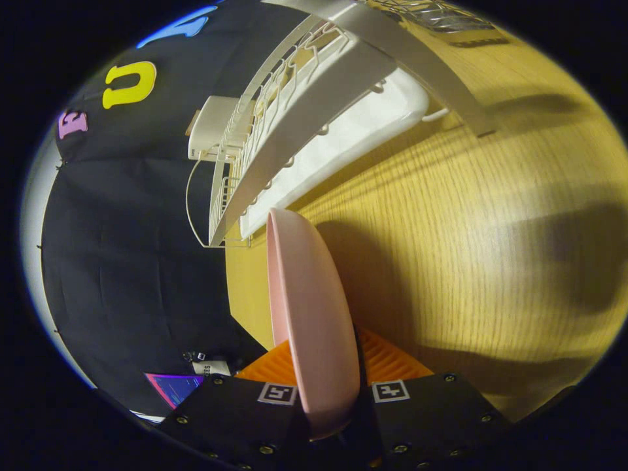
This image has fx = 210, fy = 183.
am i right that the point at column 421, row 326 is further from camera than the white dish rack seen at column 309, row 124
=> Yes
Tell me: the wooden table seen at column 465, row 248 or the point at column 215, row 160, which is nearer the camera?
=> The wooden table seen at column 465, row 248, it seems.
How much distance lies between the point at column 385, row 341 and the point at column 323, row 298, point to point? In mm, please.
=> Best guess: 57 millimetres.
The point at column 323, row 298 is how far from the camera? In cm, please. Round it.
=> Its depth is about 8 centimetres.
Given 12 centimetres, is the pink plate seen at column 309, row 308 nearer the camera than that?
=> Yes
